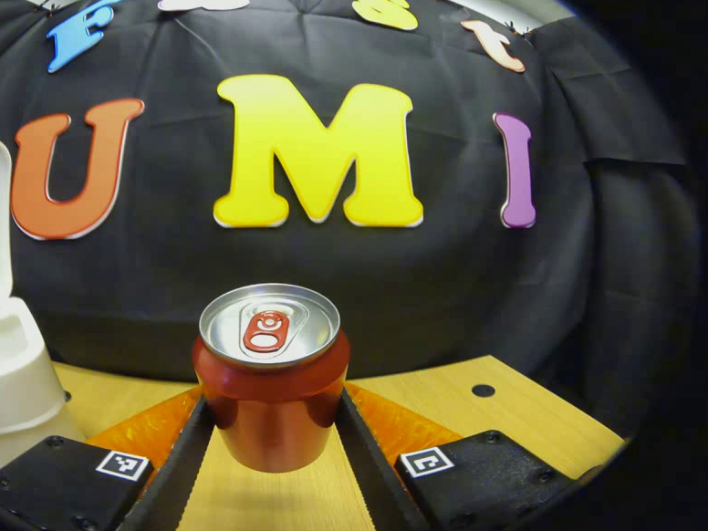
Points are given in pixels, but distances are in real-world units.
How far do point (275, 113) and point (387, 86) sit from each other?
0.780 feet

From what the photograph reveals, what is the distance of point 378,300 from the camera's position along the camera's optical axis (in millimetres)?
524

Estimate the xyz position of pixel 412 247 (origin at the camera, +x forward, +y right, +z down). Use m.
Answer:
(0.525, 0.109, -0.036)

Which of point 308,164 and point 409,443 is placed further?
point 308,164

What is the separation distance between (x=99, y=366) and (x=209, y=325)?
0.59 m

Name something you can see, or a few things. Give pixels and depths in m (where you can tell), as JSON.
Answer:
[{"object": "red pop can", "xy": [271, 388], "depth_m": 0.086}, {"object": "wooden table", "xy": [519, 415]}]

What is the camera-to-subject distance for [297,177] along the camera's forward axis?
0.44m

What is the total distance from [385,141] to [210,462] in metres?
0.65

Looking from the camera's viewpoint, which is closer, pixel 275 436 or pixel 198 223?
pixel 275 436

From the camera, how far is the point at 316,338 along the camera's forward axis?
10.0 cm

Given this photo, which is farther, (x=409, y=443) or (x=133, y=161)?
(x=133, y=161)

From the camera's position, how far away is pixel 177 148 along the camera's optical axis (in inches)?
14.60

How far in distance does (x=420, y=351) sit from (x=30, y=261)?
82.4 cm

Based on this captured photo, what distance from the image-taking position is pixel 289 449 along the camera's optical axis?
0.11 metres

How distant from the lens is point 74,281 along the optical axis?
33.4cm

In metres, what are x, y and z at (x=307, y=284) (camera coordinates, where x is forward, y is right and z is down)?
(0.473, -0.075, 0.035)

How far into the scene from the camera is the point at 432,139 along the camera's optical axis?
0.52 meters

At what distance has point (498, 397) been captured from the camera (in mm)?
513
